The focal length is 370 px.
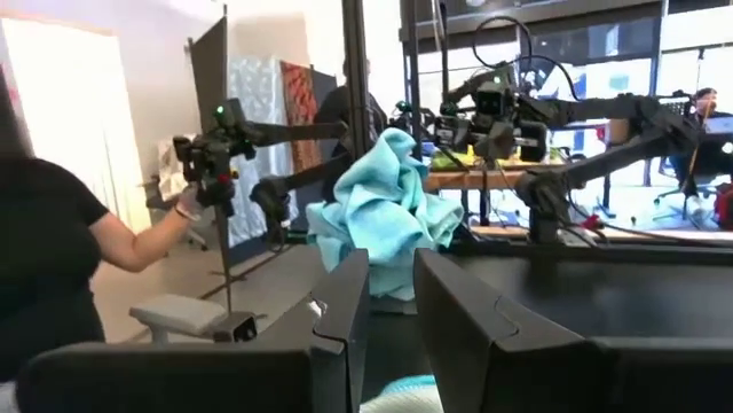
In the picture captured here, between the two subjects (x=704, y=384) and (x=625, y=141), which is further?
(x=625, y=141)

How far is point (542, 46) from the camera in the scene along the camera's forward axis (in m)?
3.91

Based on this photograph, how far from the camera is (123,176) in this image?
3.04 meters

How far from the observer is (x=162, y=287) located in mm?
2893

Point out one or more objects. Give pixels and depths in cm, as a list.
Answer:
- person [46, 230]: 65.9 cm

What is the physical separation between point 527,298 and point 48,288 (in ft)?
2.65

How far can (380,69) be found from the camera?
3.72m

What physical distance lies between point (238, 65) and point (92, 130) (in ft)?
4.10

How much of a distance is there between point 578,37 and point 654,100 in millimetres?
3832

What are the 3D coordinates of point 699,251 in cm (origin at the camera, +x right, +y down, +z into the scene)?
(56.6, 7.9, 62.6)

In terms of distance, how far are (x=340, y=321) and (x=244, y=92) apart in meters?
3.08

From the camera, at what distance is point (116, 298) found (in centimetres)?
272.7

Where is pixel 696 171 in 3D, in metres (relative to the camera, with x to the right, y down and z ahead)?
(3.128, -0.314, 3.480)

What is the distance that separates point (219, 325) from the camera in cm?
42.9

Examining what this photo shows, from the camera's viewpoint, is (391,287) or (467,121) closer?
(391,287)

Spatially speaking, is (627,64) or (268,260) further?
(627,64)

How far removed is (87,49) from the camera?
112.14 inches

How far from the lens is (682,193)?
355.9 centimetres
